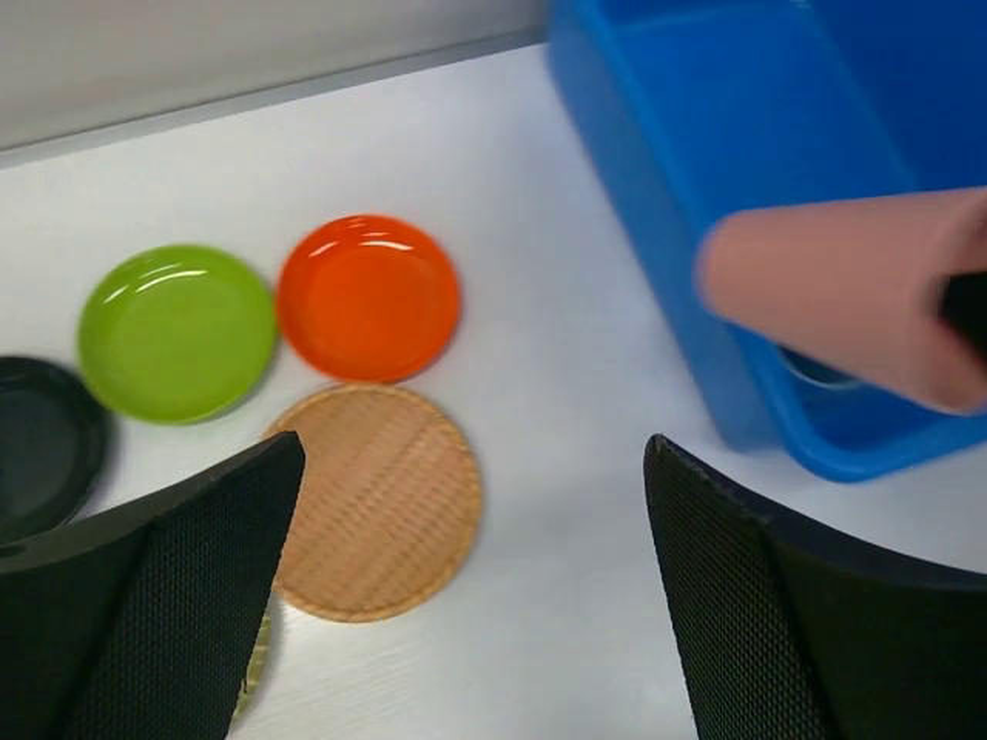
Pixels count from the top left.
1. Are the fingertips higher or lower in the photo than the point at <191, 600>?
higher
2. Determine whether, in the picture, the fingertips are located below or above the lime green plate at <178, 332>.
below
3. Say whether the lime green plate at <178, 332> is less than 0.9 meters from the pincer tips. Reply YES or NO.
YES
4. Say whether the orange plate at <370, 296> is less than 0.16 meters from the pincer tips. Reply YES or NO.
NO
